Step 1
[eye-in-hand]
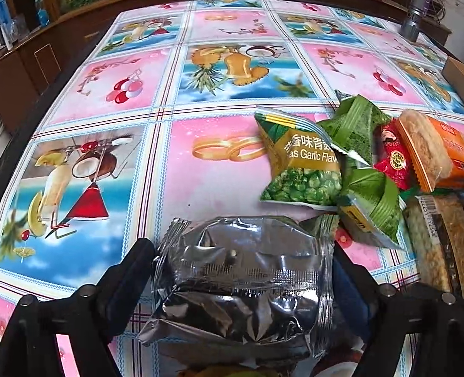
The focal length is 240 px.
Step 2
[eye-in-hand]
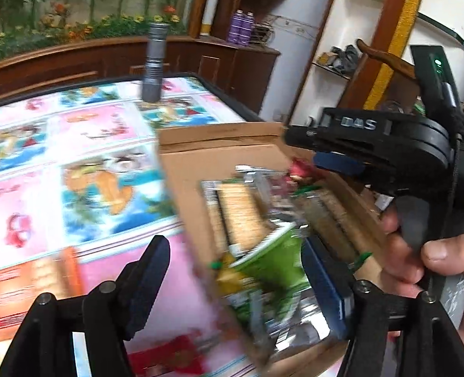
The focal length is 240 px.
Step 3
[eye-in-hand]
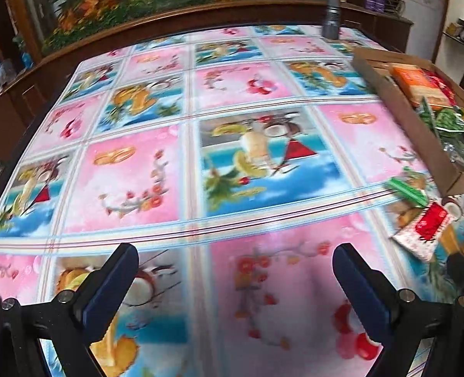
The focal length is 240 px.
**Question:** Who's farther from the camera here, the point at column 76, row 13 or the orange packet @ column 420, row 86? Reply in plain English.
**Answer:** The point at column 76, row 13 is further away.

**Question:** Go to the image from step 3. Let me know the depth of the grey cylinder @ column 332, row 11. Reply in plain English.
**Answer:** Looks like 40.4 centimeters.

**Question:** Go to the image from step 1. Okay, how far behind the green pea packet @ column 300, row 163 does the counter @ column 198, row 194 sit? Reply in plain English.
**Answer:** The counter @ column 198, row 194 is 2.0 centimeters farther back.

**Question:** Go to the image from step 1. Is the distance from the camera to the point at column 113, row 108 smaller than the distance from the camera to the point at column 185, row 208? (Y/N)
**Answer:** N

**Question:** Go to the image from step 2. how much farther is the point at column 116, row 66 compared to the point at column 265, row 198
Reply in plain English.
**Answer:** Depth difference is 74.5 centimeters.

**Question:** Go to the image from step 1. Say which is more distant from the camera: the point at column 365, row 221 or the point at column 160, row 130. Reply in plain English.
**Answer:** That would be the point at column 160, row 130.

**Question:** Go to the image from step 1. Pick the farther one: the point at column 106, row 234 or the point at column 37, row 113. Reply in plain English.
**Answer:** My answer is the point at column 37, row 113.

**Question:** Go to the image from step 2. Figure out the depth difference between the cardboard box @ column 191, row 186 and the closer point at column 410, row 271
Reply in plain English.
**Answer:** Around 17.1 centimeters, I think.

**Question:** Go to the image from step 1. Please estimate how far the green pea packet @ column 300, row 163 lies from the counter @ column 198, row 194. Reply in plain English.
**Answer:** 6.3 centimeters or so.

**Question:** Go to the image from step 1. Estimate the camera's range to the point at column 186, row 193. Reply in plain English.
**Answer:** Around 14.4 centimeters.

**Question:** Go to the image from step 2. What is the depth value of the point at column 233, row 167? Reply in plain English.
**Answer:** I'd say 32.0 centimeters.

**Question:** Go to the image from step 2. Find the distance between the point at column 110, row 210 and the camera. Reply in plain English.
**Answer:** 22.5 centimeters from the camera.

